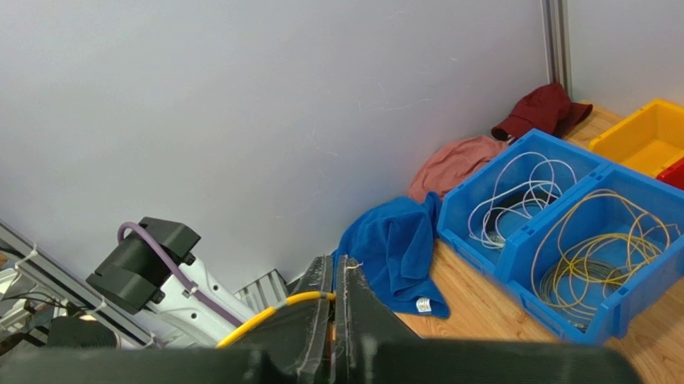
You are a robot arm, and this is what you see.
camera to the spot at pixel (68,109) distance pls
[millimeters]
648
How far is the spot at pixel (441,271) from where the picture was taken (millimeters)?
786
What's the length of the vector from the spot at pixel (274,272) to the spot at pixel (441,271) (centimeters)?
35.6
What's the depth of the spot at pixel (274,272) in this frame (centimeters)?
94.0
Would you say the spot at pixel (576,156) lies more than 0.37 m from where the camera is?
yes
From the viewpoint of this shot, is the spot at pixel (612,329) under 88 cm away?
yes
